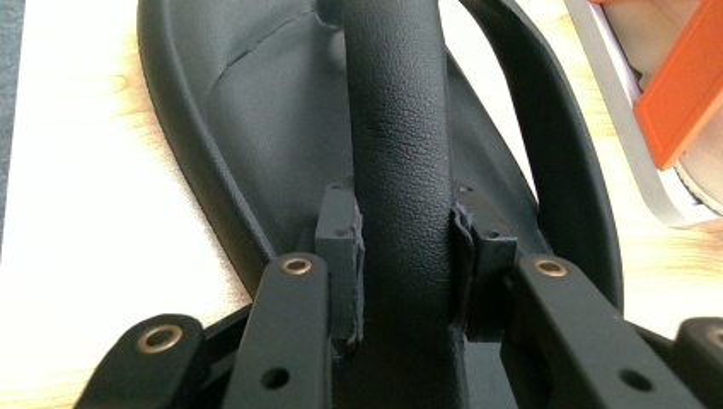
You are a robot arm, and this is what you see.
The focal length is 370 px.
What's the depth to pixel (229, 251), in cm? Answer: 9.5 cm.
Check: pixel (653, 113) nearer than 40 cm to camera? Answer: Yes
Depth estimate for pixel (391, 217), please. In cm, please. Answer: It's about 8.4 cm away.
